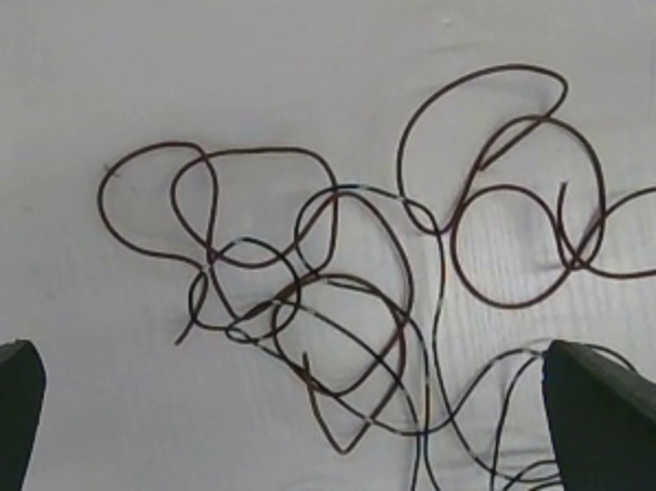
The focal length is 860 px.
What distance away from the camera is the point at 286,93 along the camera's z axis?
315 millimetres

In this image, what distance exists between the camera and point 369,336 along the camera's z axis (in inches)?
12.35

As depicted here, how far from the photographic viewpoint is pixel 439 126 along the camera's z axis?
317 mm

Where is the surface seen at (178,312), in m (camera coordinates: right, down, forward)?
(-0.054, 0.024, 0.310)

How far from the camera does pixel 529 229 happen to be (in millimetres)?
317

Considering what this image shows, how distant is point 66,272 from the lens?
309 millimetres

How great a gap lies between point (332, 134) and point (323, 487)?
128 mm

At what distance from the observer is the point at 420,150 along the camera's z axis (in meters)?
0.316

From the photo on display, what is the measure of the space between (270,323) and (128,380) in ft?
0.183

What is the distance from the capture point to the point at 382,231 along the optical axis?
1.033 feet

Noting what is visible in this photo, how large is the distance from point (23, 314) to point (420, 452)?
0.152 metres

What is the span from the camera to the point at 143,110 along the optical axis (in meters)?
0.312

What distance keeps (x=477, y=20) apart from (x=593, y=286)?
106mm

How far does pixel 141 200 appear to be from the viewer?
31.1 cm

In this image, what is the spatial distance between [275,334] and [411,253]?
0.188 ft

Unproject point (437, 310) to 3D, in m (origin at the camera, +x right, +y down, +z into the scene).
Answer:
(0.038, 0.023, 0.305)

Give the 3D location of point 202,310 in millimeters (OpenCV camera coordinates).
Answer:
(-45, 24, 311)

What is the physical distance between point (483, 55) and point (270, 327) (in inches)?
4.96
